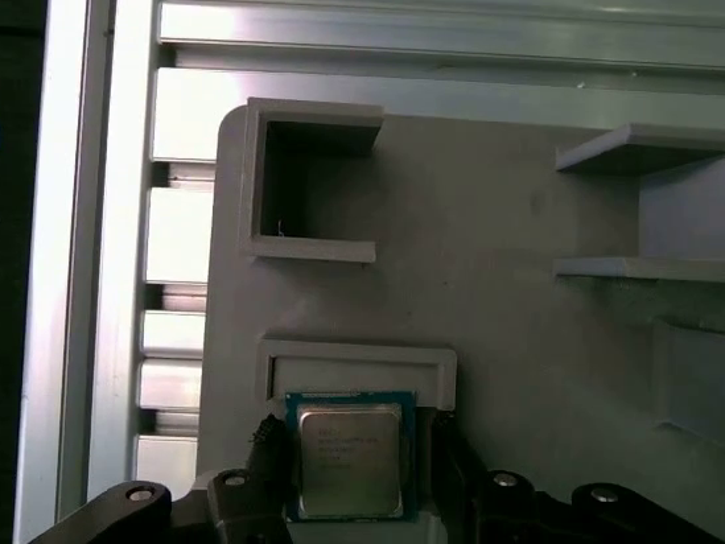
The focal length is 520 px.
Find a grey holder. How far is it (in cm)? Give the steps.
Position in the image: (691, 174)
Edges: (651, 278), (657, 127)
Apparent size = √((657 - 651)² + (278 - 127)²) = 151 px
Real size ≈ 3.8 cm
Distance = focal length · real size / apparent size = 520 · 3.8 / 151 = 13.1 cm
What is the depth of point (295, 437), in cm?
14.7
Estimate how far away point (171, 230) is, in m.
0.171
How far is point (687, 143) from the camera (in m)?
0.131
